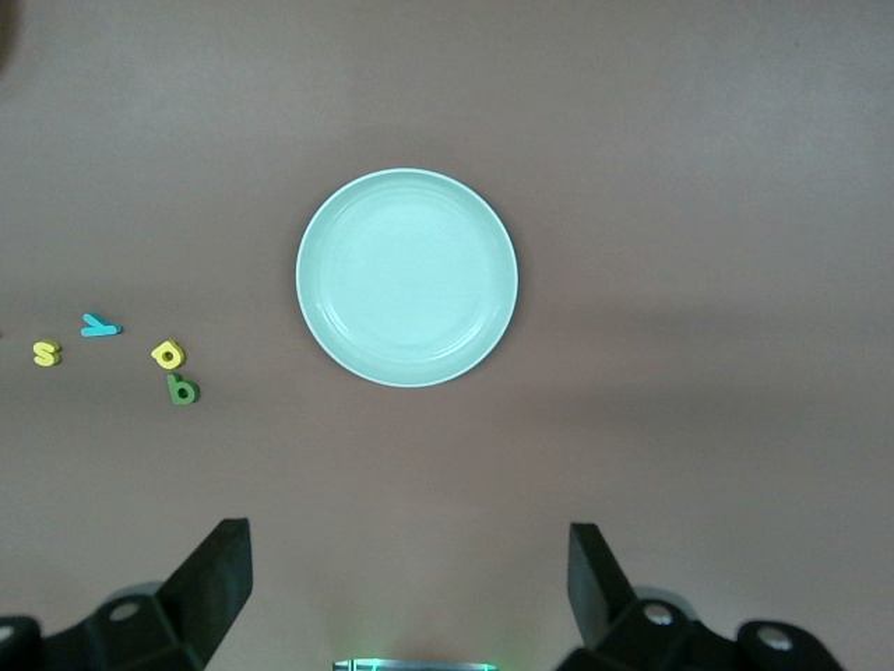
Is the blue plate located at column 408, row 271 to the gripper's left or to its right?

Left.

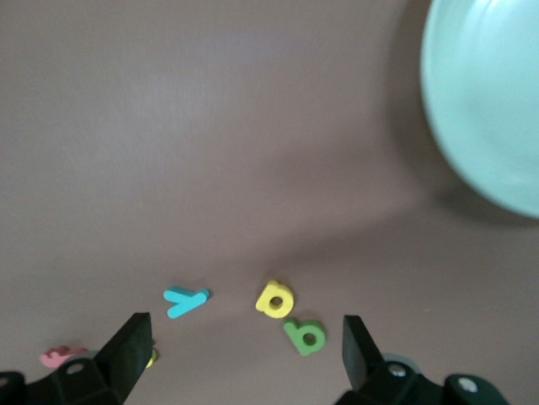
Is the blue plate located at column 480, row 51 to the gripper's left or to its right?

Right.

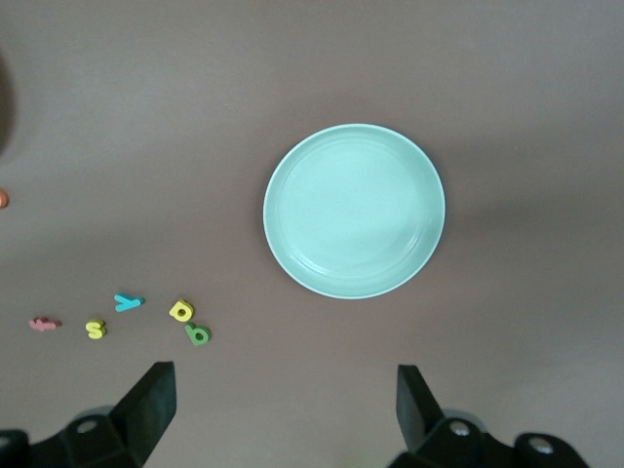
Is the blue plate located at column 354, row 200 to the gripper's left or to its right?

Right.

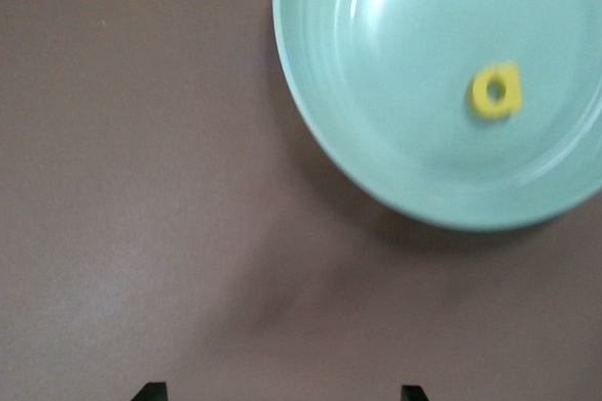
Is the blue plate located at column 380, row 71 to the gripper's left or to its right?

Right.

